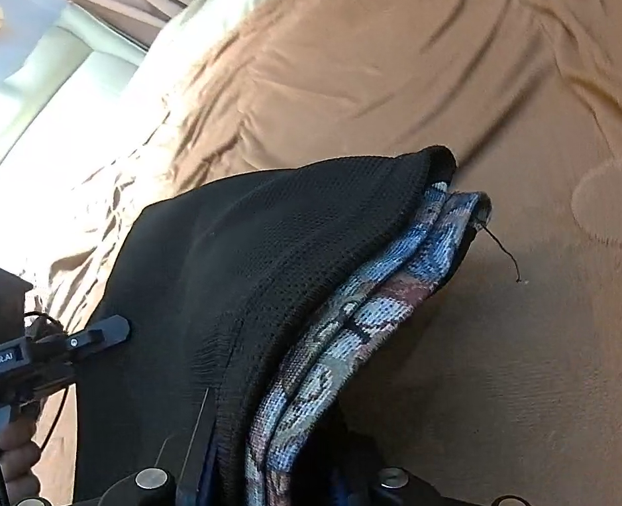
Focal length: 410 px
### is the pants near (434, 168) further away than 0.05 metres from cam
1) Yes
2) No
1)

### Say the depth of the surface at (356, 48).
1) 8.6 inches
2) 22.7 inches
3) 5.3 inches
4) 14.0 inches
4)

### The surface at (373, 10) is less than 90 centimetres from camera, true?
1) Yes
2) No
1)

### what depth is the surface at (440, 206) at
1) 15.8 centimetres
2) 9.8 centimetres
2)

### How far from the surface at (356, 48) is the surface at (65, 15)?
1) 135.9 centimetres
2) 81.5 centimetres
1)

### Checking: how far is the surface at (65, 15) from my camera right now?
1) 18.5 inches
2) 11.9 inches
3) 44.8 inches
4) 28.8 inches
3)

